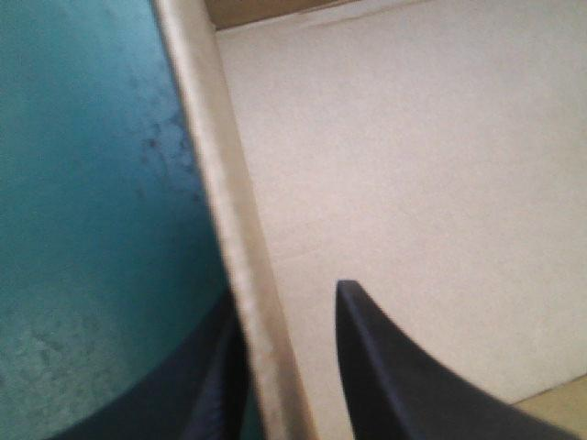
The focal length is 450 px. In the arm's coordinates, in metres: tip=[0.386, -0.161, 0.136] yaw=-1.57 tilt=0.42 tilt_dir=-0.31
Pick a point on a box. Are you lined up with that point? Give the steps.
Box: at (390, 144)
Going straight down, the gripper lands at: (278, 289)
Gap right in the image ≈ 0.043 m
Gap up in the image ≈ 0.053 m
Image right, in the arm's axes = (cos(yaw), sin(yaw)) = (cos(-1.57), sin(-1.57)) = (0.001, -1.000)
Image up, in the arm's axes = (-sin(yaw), cos(yaw)) = (1.000, 0.001)
Move = gap right × image right + gap up × image up = 0.043 × (0.001, -1.000) + 0.053 × (1.000, 0.001) = (0.053, -0.043) m
Goal = tip + move = (0.386, -0.161) + (0.053, -0.043) = (0.439, -0.204) m
Length of the move = √(0.053² + (-0.043)²) = 0.068 m
Lined up (within 0.02 m)? 0.068 ≥ 0.02, so no
